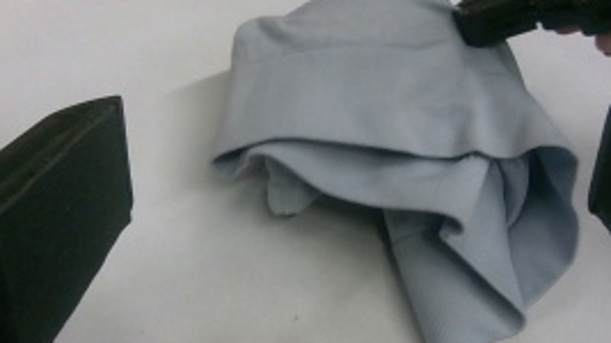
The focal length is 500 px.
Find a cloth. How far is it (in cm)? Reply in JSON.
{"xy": [385, 117], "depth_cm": 24.1}
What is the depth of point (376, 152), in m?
0.24
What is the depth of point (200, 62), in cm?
35.0
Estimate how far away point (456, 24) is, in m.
0.27
